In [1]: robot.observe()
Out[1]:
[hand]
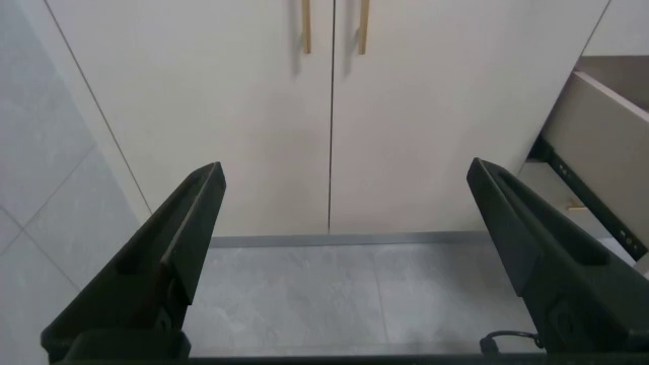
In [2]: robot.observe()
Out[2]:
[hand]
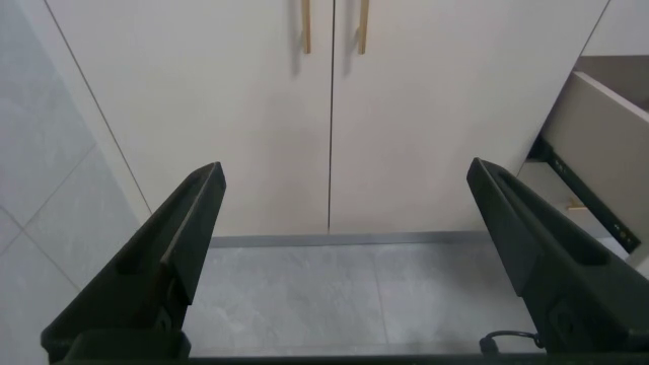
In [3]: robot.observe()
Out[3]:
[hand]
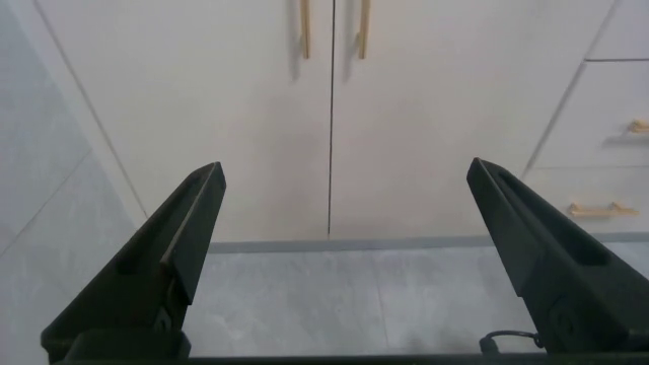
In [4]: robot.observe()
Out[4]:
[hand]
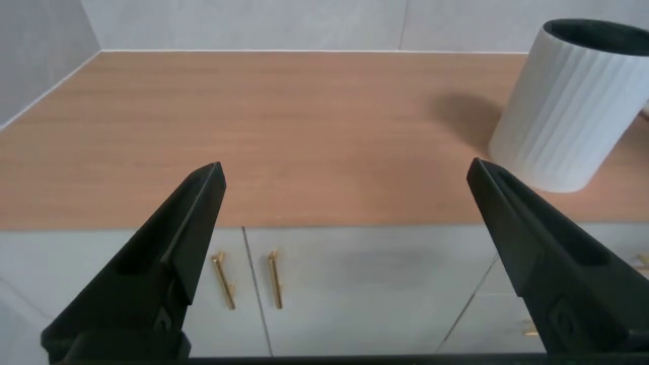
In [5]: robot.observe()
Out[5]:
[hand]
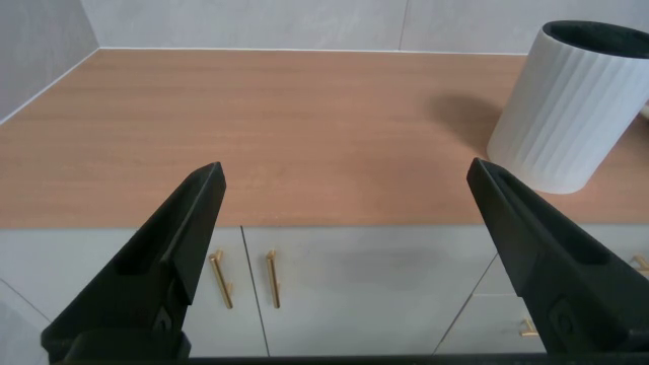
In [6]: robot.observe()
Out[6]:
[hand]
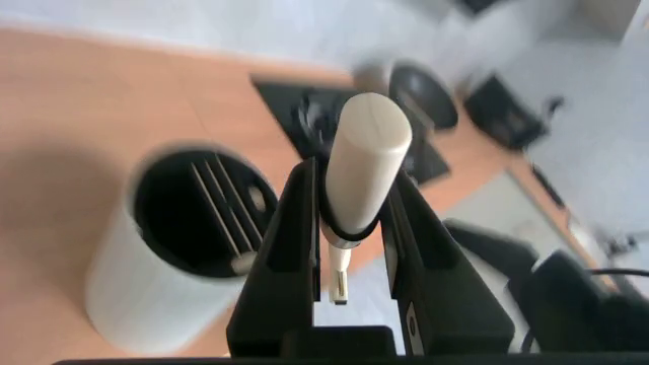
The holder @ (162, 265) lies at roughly 24.3 centimeters from the camera.
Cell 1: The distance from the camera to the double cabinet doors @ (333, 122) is 60.8 centimeters.
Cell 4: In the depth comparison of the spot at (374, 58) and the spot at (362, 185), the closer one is the spot at (362, 185).
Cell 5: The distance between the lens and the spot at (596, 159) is 44.6 centimeters.
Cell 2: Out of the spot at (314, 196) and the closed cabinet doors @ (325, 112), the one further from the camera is the spot at (314, 196).
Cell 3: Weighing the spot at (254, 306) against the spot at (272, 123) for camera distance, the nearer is the spot at (272, 123).
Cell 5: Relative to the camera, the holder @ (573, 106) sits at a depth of 40.5 centimeters.
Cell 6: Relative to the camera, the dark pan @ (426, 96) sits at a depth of 113.3 centimeters.
